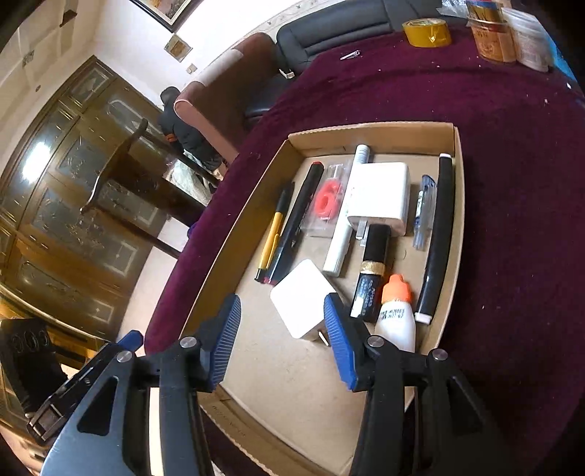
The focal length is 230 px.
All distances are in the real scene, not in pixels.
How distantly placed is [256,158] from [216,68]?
119.8cm

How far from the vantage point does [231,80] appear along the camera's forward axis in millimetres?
1115

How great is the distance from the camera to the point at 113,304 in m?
2.401

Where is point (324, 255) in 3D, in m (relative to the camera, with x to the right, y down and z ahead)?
(0.038, 0.013, 0.196)

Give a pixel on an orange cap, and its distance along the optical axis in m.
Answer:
(396, 290), 0.128 m

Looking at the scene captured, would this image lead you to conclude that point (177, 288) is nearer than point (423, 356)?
No

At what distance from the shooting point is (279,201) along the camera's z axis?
260 mm

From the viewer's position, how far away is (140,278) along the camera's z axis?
2565 mm

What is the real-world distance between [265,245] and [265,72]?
1566mm

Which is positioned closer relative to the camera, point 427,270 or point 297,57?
point 427,270

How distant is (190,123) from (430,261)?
1.411 metres

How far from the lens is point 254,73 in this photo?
120.6cm

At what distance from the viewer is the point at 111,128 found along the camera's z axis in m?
2.109

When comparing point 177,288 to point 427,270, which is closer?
point 427,270

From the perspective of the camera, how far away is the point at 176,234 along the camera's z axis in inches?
88.93

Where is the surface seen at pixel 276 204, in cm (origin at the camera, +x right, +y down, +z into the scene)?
(-0.5, -4.3, 26.7)

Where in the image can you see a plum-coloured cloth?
(512, 182)

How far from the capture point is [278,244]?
220 mm

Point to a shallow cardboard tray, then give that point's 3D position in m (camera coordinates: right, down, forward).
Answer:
(444,129), at (0.140, -0.095, 0.138)

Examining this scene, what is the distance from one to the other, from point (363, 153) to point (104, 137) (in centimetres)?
330.3
